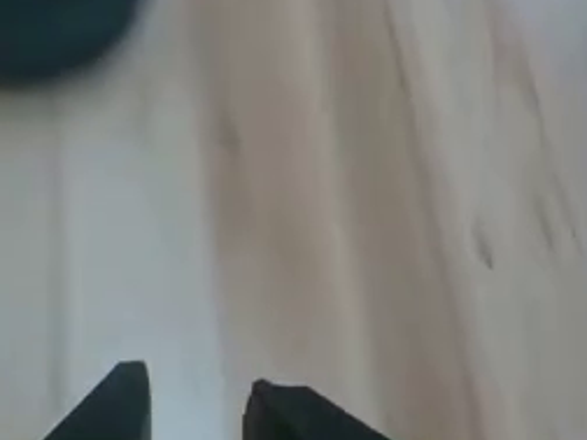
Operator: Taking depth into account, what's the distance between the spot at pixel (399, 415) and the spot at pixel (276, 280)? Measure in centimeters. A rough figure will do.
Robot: 5 cm.
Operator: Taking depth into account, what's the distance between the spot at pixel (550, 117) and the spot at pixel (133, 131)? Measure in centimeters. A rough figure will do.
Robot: 16 cm.
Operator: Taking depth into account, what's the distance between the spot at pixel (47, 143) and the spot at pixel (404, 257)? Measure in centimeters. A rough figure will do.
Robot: 12 cm.
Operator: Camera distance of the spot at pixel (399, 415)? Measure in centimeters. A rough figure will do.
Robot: 23 cm.
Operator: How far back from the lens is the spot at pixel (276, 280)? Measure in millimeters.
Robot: 227 mm.
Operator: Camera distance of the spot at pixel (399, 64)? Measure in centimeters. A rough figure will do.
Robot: 28 cm.
